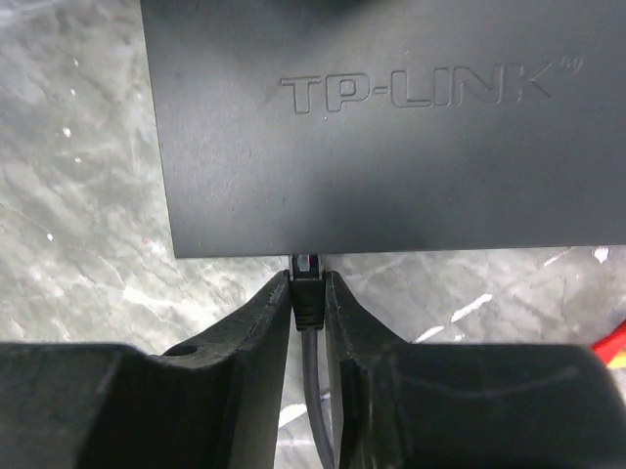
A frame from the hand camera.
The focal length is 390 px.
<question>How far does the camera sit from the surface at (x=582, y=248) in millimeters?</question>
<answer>143 mm.</answer>
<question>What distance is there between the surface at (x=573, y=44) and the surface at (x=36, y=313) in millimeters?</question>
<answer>222 mm.</answer>
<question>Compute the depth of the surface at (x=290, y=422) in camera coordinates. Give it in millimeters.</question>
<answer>169 mm.</answer>
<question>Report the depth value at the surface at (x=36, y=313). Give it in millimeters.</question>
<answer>168 mm.</answer>
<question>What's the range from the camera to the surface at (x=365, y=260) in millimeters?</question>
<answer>150 mm.</answer>
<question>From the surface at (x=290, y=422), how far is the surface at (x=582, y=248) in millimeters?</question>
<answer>138 mm.</answer>
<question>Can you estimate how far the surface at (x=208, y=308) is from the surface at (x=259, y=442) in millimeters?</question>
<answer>92 mm.</answer>
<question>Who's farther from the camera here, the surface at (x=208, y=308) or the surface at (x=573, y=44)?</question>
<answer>The surface at (x=208, y=308).</answer>
